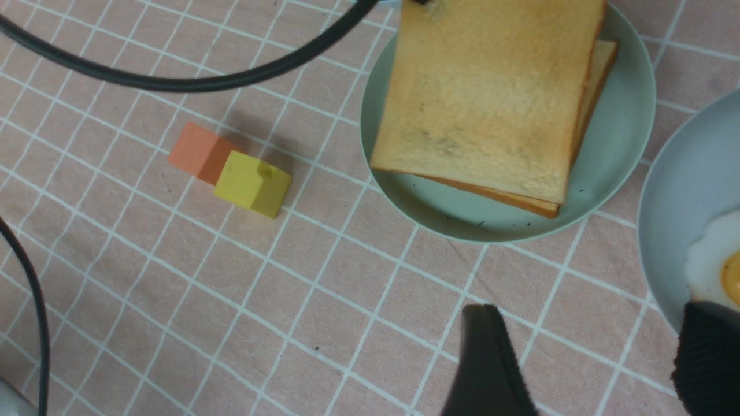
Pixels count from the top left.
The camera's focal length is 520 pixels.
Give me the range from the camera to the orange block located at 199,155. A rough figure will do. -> Roughly 388 mm from the viewpoint.
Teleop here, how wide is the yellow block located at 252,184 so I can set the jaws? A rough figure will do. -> Just about 47 mm.
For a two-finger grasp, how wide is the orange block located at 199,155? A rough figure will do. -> Around 41 mm, I'd say.
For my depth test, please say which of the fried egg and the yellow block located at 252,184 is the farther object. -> The yellow block is further away.
